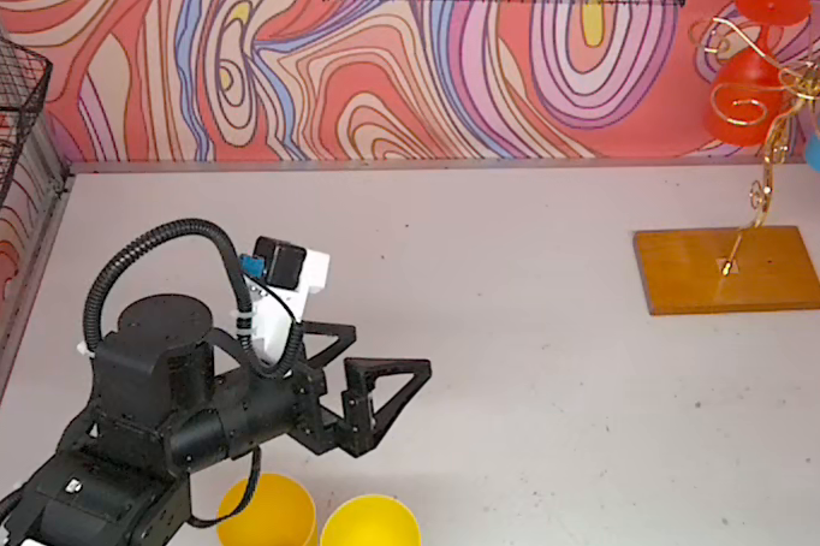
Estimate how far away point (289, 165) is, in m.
1.275
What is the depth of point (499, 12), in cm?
111.2
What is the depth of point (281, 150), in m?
1.262
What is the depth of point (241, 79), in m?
1.170
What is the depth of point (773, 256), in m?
1.114
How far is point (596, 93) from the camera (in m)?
1.205
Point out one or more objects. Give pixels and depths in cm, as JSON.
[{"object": "red wine glass", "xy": [749, 89], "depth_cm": 96.5}, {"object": "orange wooden rack base", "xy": [736, 268], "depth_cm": 110.6}]
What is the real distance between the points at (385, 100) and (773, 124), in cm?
50.6
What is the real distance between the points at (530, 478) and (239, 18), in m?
0.659
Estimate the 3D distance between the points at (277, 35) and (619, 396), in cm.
61.5
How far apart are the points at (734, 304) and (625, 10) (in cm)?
39.3
